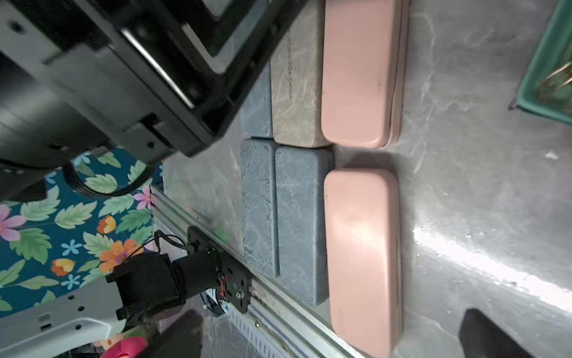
- the spot at column 165, row 198 camera distance: 64.9 centimeters
- camera distance the spot at column 327, row 95 minus the spot at column 453, row 14: 5.5 centimeters
- distance from camera to the spot at column 242, row 321: 46.2 centimeters
- straight-line distance the spot at column 327, row 95 to the spot at column 165, row 198: 52.8 centimeters
- less depth (the spot at column 209, row 175 vs the spot at column 403, row 343): the spot at column 403, row 343
